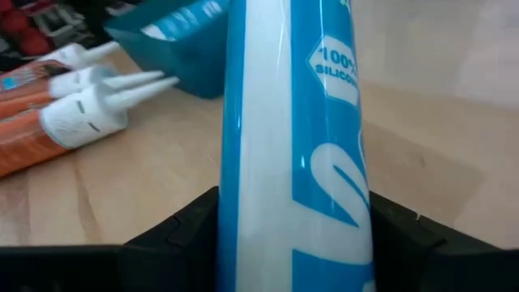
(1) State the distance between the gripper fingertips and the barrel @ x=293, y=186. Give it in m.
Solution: 0.04 metres.
